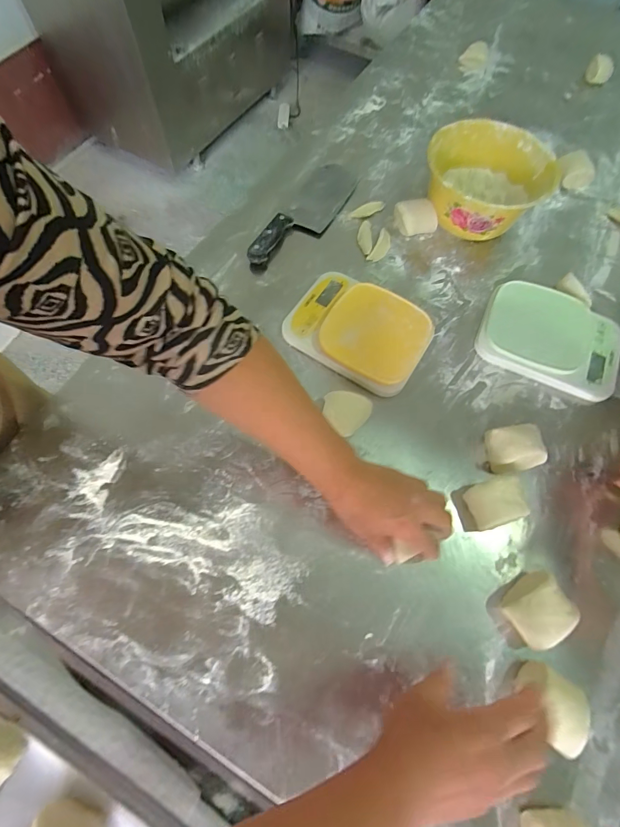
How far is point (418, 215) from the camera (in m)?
0.622
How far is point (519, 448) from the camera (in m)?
0.468
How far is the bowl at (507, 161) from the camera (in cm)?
63.3
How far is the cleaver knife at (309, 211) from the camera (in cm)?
64.6
